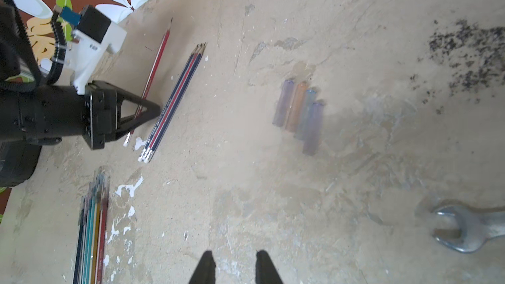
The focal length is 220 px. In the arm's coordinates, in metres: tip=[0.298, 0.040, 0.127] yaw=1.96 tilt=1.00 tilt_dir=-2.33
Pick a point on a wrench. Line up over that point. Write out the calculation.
Wrench: pixel (483, 224)
Where the gripper would land: (309, 254)
Offset right in the image ≈ 0.108 m
Offset up in the image ≈ 0.018 m
Image right, in the arm's axes = (cos(yaw), sin(yaw)) = (cos(1.96), sin(1.96)) = (-0.379, 0.925)
Image up, in the arm's axes = (-sin(yaw), cos(yaw)) = (-0.925, -0.379)
Move = offset right · image right + offset up · image up = 0.108 · (-0.379, 0.925) + 0.018 · (-0.925, -0.379) = (-0.058, 0.093) m
Target = tip + move = (0.298, 0.040) + (-0.058, 0.093) = (0.240, 0.133) m
Distance to move = √((-0.058)² + 0.093²) = 0.110 m
Lined up before the move (within 0.02 m)? 0.110 ≥ 0.02, so no
